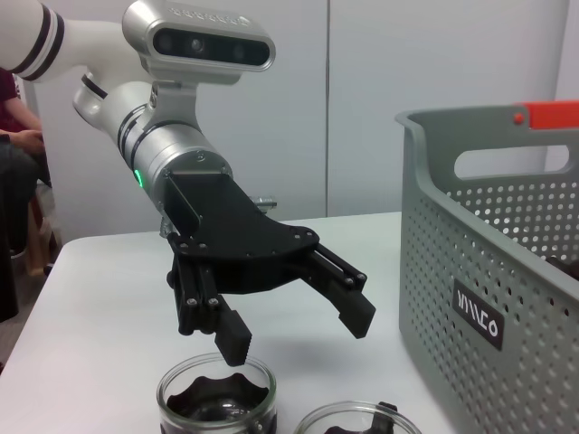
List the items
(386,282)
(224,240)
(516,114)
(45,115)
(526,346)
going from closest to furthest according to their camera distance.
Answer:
(526,346) < (224,240) < (516,114) < (386,282) < (45,115)

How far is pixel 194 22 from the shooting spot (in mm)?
348

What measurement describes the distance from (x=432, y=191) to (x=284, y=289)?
240 millimetres

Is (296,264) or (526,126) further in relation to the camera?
(526,126)

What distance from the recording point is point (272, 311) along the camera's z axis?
1.706 feet

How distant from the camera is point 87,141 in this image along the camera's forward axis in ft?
2.43

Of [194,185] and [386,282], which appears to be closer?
[194,185]

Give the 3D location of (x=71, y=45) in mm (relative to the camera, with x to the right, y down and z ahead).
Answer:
(-176, -139, 438)

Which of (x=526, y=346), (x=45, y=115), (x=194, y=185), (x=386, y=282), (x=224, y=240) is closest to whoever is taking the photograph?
(x=526, y=346)

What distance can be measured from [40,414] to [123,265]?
24.8cm

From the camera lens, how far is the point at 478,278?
31.4 centimetres

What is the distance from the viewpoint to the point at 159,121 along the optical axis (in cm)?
41.4

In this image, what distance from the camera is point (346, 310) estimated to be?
1.077 feet

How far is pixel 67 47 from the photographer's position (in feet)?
1.43

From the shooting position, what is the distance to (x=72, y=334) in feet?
1.62

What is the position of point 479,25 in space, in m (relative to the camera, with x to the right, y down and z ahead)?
(0.248, -0.263, 0.745)

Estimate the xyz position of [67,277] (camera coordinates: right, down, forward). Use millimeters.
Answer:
(-247, 61, 600)

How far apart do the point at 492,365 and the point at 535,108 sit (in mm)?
259

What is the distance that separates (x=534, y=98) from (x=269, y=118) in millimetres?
382

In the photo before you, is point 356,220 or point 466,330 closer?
point 466,330

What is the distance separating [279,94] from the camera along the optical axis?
74.0 cm

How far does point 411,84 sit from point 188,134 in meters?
0.44

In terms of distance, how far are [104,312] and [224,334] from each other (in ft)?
0.96
